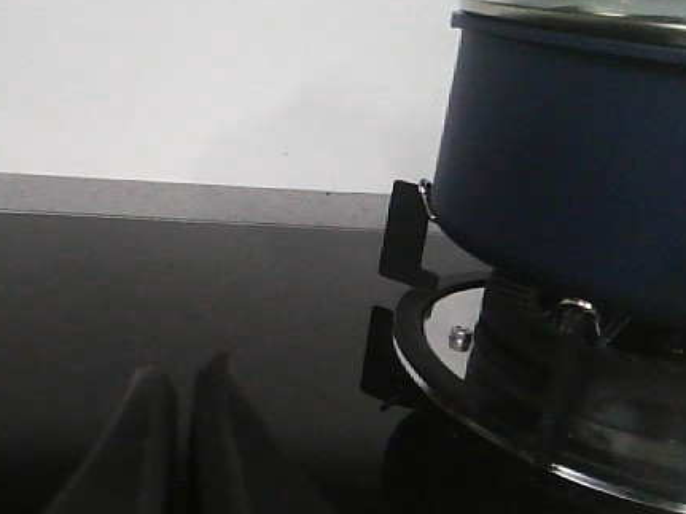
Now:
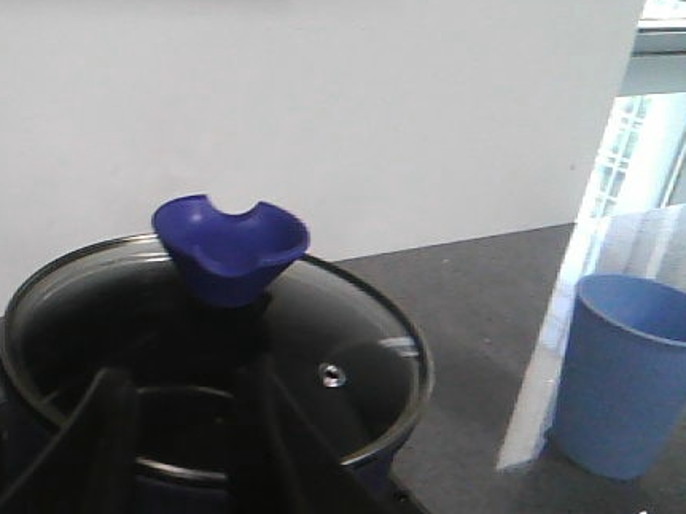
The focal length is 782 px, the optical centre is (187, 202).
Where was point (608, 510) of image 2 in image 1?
out of view
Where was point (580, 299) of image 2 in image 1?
out of view
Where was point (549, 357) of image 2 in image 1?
out of view
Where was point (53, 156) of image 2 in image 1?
[449, 28]
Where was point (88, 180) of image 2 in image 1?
hidden
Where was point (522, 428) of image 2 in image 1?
out of view
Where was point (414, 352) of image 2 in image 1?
out of view
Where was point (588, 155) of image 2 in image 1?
out of view
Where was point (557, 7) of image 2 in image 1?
out of view
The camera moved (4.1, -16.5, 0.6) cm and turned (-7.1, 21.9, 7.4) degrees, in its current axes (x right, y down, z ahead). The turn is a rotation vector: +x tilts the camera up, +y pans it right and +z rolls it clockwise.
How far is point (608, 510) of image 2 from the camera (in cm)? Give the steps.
Match in image 1: out of view, so can't triangulate
Estimated depth ≈ 44.9 cm
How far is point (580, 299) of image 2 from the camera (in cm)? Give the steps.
Match in image 1: out of view, so can't triangulate
Estimated depth ≈ 48.3 cm
